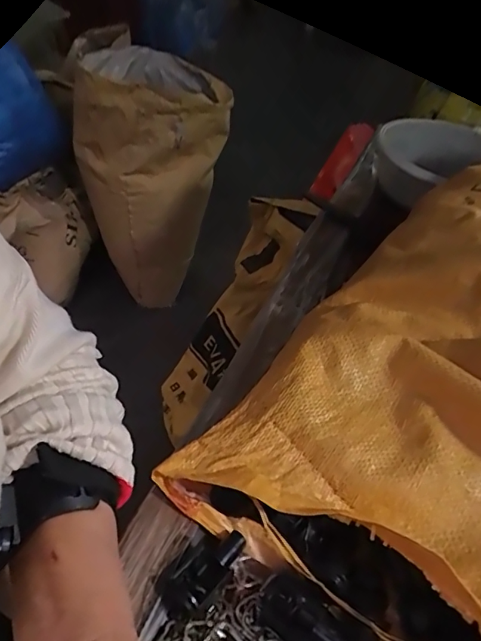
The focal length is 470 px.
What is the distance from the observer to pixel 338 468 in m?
0.294

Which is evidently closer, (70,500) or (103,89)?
(70,500)

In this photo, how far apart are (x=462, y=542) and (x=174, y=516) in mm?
175

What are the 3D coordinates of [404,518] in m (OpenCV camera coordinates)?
(0.098, 0.118, 0.282)

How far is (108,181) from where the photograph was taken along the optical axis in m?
1.288

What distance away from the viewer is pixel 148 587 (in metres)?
0.278

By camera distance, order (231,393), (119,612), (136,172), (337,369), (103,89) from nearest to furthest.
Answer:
(119,612) < (337,369) < (231,393) < (103,89) < (136,172)

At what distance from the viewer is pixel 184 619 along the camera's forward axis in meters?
0.272

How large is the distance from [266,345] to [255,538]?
0.172 meters

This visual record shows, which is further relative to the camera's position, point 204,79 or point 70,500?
point 204,79

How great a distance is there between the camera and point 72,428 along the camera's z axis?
0.853 ft

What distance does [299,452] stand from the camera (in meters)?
0.309

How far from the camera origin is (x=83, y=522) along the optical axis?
0.789 feet

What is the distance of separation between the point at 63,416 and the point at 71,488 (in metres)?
0.041

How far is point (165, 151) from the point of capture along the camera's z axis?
4.000 feet

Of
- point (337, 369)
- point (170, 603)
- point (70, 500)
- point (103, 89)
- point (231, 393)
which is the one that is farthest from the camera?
point (103, 89)

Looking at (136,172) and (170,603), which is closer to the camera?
(170,603)

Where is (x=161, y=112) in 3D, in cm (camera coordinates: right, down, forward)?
(-19.4, -51.0, 115.4)

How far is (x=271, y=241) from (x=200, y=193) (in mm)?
464

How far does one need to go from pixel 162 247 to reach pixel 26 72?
0.564 metres

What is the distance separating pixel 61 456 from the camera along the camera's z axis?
0.248m

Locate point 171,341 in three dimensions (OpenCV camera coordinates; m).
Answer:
(-0.220, 0.068, 1.501)

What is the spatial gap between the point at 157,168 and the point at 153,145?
0.219ft
